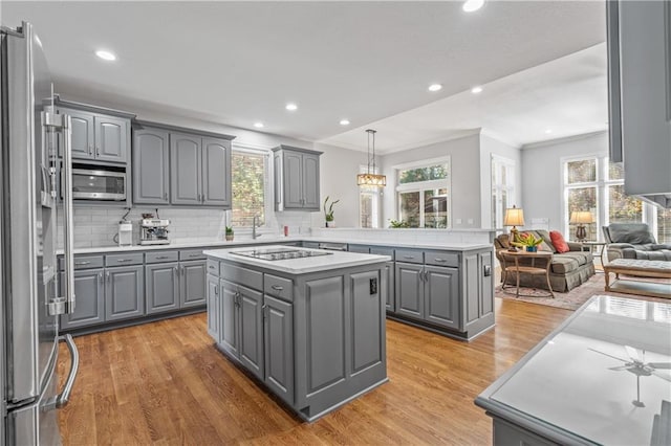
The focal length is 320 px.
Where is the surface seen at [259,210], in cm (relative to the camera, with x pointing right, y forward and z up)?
(-134, 568, 21)

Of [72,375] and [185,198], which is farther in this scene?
[185,198]

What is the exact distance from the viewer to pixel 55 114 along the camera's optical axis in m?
1.08

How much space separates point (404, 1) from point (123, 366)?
3.69m

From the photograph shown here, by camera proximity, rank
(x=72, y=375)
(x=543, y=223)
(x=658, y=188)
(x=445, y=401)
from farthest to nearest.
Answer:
(x=543, y=223)
(x=445, y=401)
(x=72, y=375)
(x=658, y=188)

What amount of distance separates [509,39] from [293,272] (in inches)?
107

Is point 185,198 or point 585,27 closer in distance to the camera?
point 585,27

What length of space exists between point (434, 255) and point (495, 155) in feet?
16.2

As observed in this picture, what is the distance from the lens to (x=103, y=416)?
6.79 feet

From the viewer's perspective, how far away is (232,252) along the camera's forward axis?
9.75ft

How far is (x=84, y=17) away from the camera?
245 cm

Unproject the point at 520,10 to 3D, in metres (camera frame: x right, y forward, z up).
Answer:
(1.39, 2.41, 1.59)

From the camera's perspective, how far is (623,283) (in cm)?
500

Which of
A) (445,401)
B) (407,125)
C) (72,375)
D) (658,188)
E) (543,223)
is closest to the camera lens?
(658,188)

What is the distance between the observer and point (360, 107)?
4.50 meters

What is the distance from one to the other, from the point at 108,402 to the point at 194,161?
10.5 feet

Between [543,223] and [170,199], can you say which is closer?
[170,199]

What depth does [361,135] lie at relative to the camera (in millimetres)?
6918

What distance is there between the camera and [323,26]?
2.60 meters

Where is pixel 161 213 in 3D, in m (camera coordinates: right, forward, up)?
(-2.48, 4.59, 0.14)

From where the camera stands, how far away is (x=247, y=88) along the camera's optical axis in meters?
3.81

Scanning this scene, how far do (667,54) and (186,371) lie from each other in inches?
124

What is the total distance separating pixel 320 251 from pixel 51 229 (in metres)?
1.93
